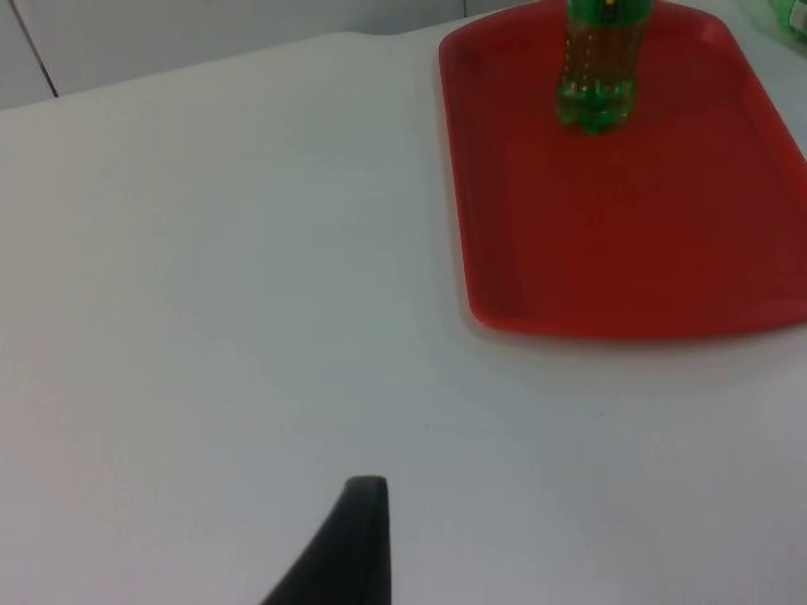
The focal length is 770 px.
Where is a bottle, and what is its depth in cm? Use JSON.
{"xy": [595, 93], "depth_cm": 58.9}
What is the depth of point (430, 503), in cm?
42.3
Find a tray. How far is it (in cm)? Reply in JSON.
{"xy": [660, 227], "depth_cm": 54.5}
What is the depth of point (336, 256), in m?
0.549
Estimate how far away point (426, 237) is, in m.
0.556
